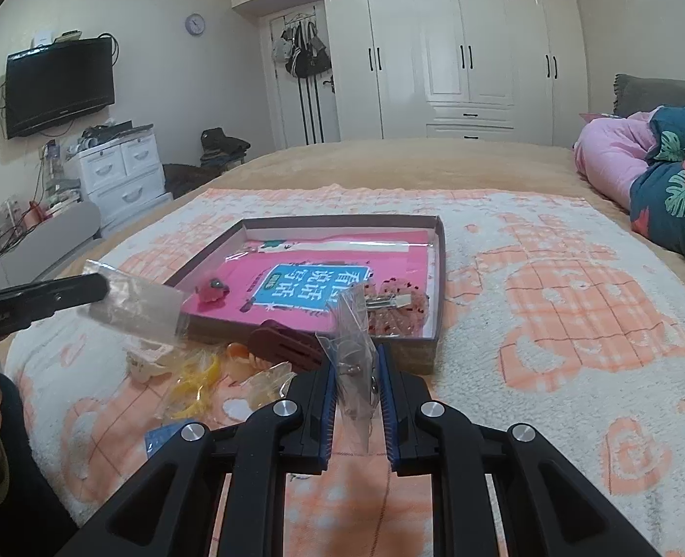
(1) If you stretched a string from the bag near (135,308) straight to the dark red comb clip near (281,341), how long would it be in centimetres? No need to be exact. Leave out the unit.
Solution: 11
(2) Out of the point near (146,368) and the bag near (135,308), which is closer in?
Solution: bag
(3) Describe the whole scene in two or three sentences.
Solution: A shallow open box with a pink inside sits on a bed covered with a white and orange patterned cloth, with a pile of small items, some in clear plastic, beside it. Dark gripper jaws in the foreground hold a small clear plastic bag. Behind the bed are white wardrobes, a door with bags hanging on it, a wall-mounted television and a white chest of drawers.
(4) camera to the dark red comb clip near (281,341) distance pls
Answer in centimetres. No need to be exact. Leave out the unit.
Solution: 21
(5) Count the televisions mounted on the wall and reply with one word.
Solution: One
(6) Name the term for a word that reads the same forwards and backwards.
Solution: A palindrome
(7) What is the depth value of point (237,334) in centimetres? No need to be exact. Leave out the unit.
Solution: 25
